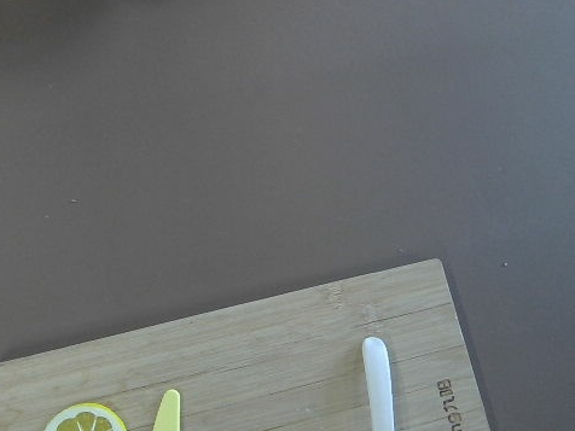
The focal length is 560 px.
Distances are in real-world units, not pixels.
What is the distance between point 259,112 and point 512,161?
20.7 cm

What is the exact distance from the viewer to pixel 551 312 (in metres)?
0.44

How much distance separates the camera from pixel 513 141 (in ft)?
1.52

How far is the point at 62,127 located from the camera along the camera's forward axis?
0.42 meters

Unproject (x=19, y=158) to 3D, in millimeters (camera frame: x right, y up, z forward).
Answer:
(-201, 43, 411)

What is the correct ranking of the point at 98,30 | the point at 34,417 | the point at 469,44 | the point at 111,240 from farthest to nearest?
the point at 469,44
the point at 98,30
the point at 111,240
the point at 34,417

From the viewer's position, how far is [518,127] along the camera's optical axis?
0.47 m

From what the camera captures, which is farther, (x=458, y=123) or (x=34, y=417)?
(x=458, y=123)

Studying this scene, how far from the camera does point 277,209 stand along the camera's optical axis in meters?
0.43

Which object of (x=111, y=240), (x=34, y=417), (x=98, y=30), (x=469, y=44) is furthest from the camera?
(x=469, y=44)

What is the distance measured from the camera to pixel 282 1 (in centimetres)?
46.2

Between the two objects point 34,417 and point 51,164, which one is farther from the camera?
point 51,164

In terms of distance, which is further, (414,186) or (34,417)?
(414,186)

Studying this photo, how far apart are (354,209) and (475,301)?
4.48 inches

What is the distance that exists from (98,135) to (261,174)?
0.13 metres

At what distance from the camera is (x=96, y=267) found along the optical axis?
0.40m

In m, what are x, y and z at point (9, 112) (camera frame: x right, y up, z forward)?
(-0.212, 0.078, 0.417)

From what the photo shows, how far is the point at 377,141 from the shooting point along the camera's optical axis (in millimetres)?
449

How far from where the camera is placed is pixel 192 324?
393 millimetres

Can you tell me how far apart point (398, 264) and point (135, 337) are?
0.20 meters

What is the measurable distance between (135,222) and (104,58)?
13.5cm

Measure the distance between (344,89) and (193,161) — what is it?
13.5 centimetres

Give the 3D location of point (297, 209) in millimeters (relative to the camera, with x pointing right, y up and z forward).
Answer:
(8, 5, 431)
